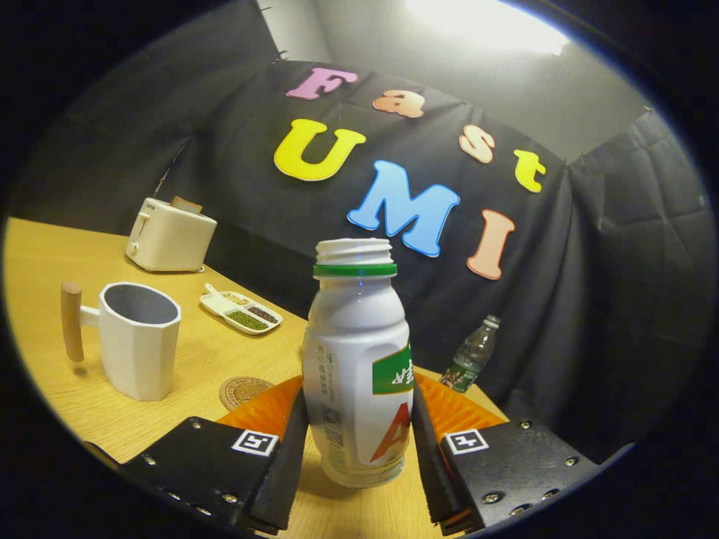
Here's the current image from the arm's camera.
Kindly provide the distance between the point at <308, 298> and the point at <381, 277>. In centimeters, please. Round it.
71 cm
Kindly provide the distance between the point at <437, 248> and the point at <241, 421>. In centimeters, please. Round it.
77 cm
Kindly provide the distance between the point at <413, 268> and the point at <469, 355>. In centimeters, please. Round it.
44 cm
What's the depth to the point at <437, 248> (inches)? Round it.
30 in
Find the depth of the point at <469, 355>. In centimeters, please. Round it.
36 cm
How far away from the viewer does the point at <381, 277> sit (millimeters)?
92 mm
